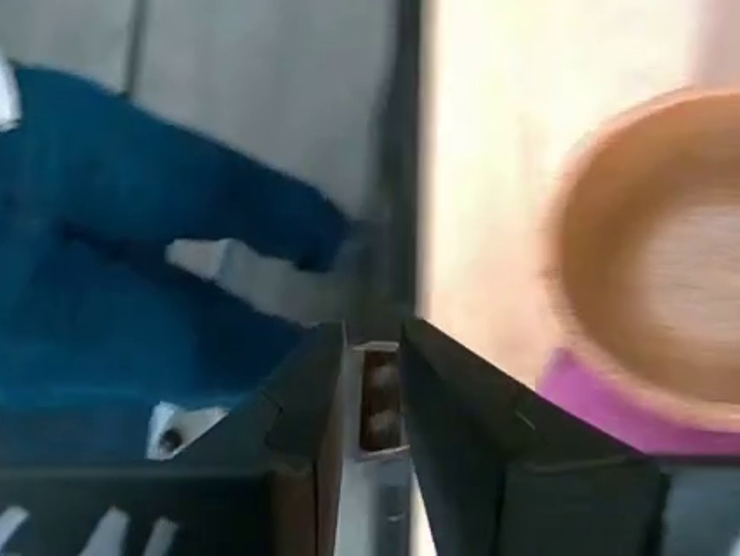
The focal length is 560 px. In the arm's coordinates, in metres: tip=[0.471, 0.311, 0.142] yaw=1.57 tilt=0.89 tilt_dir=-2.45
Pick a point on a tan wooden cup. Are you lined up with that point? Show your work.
Tan wooden cup: at (721, 244)
Where the gripper would land, going straight down: (564, 369)
Error right in the image ~ 0.053 m
Error up in the image ~ 0.041 m
Image right, in the arm's axes = (cos(yaw), sin(yaw)) = (cos(1.57), sin(1.57)) = (0.001, 1.000)
Image up, in the arm's axes = (-sin(yaw), cos(yaw)) = (-1.000, 0.001)
Move = error right * image right + error up * image up = 0.053 * (0.001, 1.000) + 0.041 * (-1.000, 0.001) = (-0.041, 0.053) m
Target = tip + move = (0.471, 0.311) + (-0.041, 0.053) = (0.430, 0.364) m
Length of the move = sqrt((-0.041)**2 + 0.053**2) = 0.067 m
Lined up (within 0.02 m)? 0.067 >= 0.02, so no
